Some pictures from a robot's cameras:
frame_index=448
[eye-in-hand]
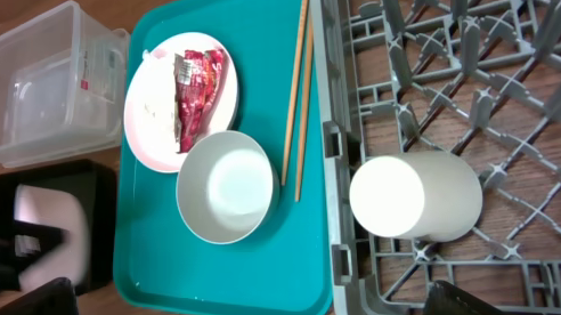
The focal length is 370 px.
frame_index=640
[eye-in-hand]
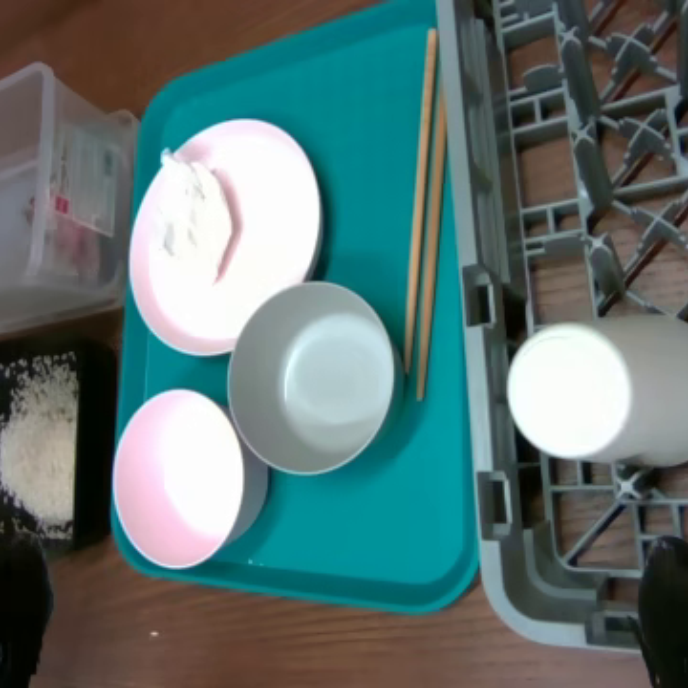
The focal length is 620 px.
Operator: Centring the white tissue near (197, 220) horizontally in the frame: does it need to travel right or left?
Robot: right
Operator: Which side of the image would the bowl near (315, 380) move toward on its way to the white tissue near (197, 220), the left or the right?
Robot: left
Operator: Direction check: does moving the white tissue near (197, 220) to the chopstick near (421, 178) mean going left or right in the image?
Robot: right
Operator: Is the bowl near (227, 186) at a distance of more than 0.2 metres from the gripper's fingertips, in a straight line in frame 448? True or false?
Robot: true
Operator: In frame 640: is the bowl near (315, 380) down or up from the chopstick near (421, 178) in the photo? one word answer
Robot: down
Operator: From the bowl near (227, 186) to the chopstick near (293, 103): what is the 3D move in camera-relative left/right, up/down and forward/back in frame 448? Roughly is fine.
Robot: right by 0.07 metres, up by 0.09 metres, back by 0.03 metres
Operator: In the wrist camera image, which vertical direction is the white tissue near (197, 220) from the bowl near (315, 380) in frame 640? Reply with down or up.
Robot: up
